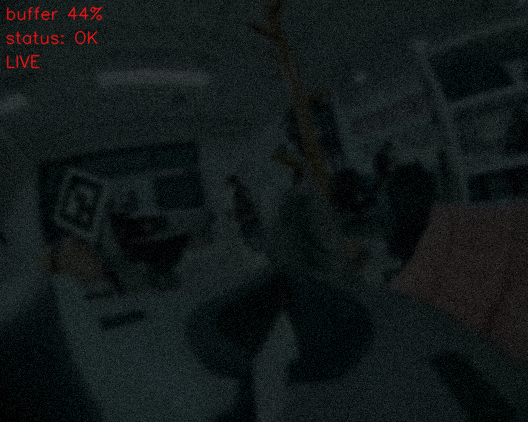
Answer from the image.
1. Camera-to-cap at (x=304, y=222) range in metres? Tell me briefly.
Depth: 0.240 meters.
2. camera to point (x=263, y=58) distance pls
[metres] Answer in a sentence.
The depth is 1.281 meters.
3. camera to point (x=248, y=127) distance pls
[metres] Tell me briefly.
Looks like 3.072 meters.
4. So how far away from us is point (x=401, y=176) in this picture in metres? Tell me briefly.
1.124 meters.
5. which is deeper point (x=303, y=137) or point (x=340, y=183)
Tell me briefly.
Point (x=340, y=183).
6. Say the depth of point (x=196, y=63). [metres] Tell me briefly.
Roughly 1.249 meters.
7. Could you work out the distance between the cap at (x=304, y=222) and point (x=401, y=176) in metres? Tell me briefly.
Straight line: 1.587 meters.
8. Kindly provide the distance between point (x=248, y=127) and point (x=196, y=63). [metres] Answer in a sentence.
I'd say 1.889 meters.
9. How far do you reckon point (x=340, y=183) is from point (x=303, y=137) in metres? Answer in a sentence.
I get 2.372 meters.
